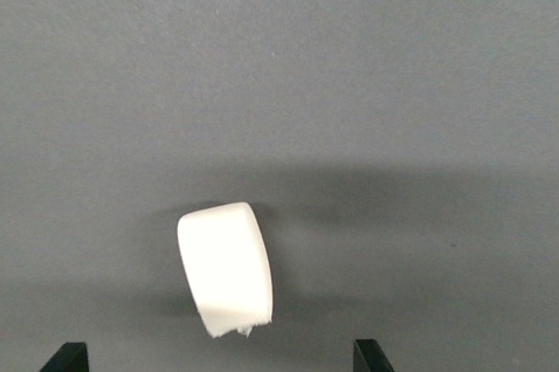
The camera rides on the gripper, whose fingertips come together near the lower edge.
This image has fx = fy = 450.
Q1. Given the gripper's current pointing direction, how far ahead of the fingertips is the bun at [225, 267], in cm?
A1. About 4.5 centimetres, forward only.

